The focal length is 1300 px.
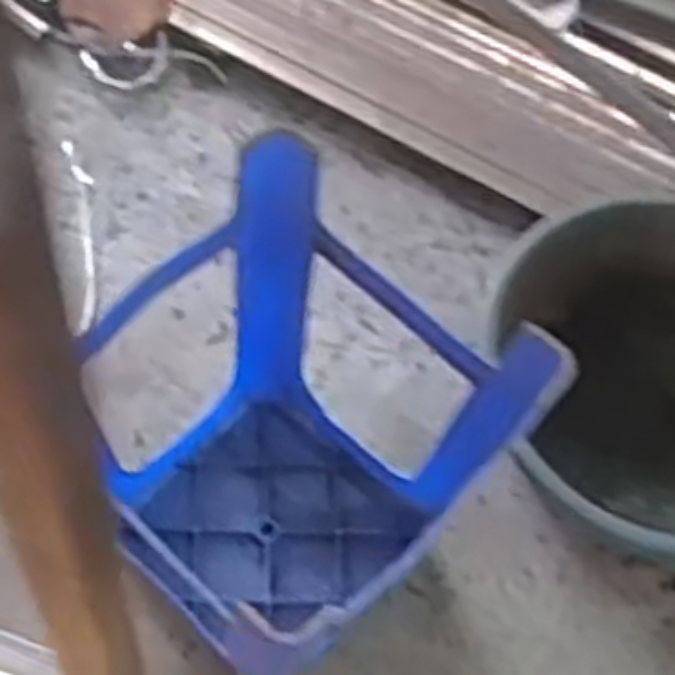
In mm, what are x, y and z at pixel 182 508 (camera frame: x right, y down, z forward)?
(-168, 185, 1399)

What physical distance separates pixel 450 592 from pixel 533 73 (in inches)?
27.16

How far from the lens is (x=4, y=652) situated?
90.1 centimetres

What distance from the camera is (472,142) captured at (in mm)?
1668

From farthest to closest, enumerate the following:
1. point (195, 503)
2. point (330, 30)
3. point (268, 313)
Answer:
point (330, 30) → point (195, 503) → point (268, 313)

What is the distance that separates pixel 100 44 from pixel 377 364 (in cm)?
58.7

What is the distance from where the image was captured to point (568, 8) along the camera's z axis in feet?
5.858

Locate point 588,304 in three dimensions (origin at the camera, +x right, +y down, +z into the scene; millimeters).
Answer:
(289, -39, 1534)

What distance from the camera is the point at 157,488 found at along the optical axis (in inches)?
54.43

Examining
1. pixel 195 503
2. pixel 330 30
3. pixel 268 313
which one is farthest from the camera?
pixel 330 30

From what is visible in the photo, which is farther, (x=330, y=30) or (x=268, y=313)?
(x=330, y=30)

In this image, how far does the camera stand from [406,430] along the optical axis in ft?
4.948

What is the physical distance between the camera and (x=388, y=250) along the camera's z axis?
1604 mm

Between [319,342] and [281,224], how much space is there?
34.0 centimetres

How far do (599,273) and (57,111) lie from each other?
2.337 feet

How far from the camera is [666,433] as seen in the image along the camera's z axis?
154.6 cm

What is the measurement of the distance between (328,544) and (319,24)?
0.742 metres

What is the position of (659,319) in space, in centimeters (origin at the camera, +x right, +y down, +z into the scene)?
(36.9, -2.2, 153.0)

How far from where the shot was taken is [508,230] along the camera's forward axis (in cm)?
163.3

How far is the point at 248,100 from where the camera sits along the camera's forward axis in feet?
5.561

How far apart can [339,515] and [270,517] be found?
0.255 ft

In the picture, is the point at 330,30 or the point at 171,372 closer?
the point at 171,372
